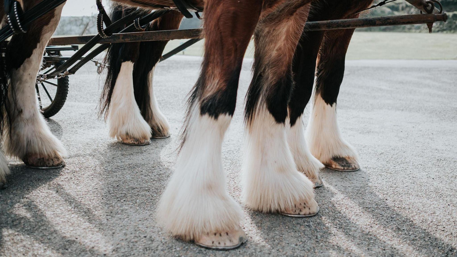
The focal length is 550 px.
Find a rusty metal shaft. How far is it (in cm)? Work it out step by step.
Pixel: (307, 27)
Endpoints: (52, 43), (447, 16)
Size in pixels = sqrt((447 - 52)^2 + (43 - 16)^2) = 396 px
Actual size ≈ 210.7 cm
Distance = focal length * actual size / size in pixels = 550 * 210.7 / 396 = 292.6 cm
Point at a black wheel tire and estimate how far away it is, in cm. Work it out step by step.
Pixel: (58, 96)
Endpoints: (49, 117), (63, 61)
Size in pixels = sqrt((63 - 49)^2 + (117 - 61)^2) = 58 px
Actual size ≈ 46.7 cm
Distance = focal length * actual size / size in pixels = 550 * 46.7 / 58 = 442.8 cm
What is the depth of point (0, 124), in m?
3.360
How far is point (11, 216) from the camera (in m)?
2.838
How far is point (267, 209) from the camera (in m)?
2.932
